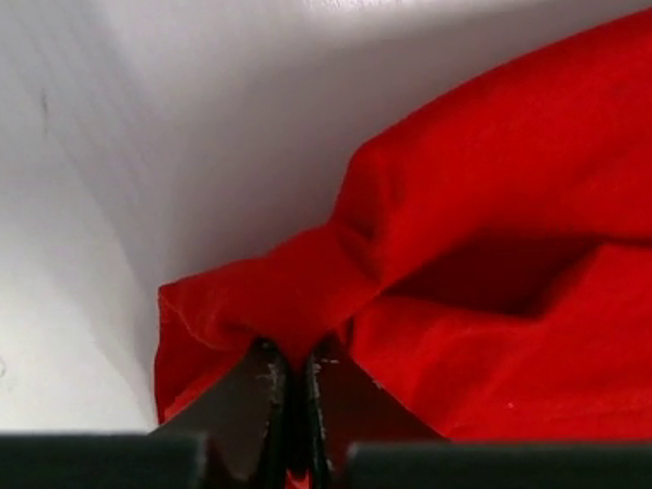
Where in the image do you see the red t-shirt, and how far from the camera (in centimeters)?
(573,301), 18.2 centimeters

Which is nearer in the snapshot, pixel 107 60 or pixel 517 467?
pixel 517 467

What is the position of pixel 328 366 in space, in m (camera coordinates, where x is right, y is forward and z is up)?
(0.000, 0.105, -0.019)

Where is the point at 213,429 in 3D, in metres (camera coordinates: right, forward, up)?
(-0.014, 0.081, -0.022)

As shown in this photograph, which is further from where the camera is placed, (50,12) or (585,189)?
(585,189)

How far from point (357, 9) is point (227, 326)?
2.73 inches

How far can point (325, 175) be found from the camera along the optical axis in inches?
6.43

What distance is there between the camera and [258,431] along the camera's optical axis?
8.0 cm

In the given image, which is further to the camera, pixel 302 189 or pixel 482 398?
pixel 482 398

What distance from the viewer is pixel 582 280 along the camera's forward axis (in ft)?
0.578

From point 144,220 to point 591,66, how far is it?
0.109 metres

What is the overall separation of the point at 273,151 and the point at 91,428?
0.130 meters

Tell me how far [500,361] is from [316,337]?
0.088 metres

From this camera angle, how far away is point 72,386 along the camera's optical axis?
8.33 inches

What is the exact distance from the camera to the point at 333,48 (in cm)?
14.1

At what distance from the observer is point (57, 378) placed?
0.207 m

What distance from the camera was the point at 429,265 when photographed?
17.0 cm

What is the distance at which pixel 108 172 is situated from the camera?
157 mm
